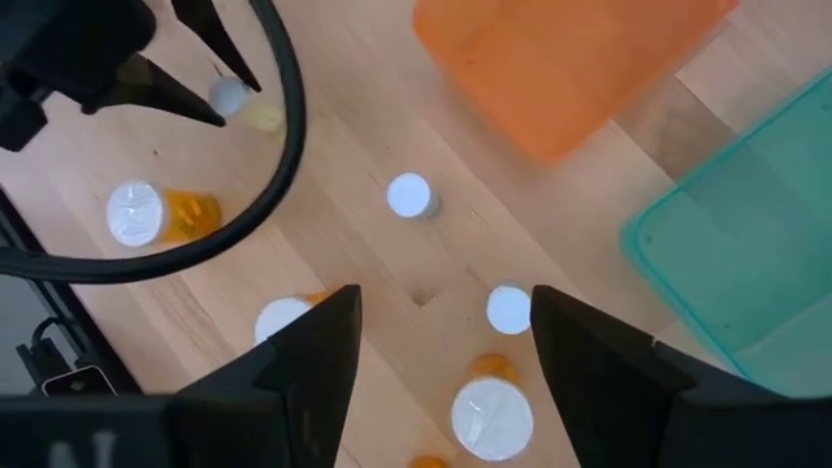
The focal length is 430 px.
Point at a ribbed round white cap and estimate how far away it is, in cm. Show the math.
Pixel: (492, 417)
Edge pixels: (465, 446), (520, 391)
Apparent size = sqrt((520 - 465)^2 + (446 - 391)^2) = 78 px
Physical size ≈ 4.5 cm
Depth = focal length * physical size / apparent size = 430 * 4.5 / 78 = 24.8 cm
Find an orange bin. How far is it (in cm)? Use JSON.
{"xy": [550, 60], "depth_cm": 29.8}
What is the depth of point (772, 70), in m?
0.271
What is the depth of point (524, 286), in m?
0.299
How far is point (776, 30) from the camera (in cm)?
27.1
